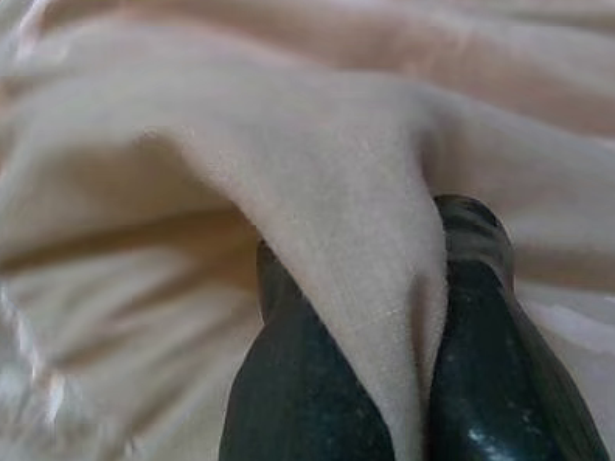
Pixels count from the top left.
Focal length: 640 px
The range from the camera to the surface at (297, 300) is 6.5 centimeters.
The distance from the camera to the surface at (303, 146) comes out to 7.5 centimeters.
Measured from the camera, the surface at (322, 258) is 6.4 centimeters away.
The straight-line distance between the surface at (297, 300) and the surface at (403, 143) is 2.7 centimeters.
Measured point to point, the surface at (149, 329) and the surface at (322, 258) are 6.3 centimeters apart.
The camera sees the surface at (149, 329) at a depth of 11.8 centimeters.
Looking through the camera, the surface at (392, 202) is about 6.7 centimeters away.
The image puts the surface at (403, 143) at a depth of 8.0 centimeters.
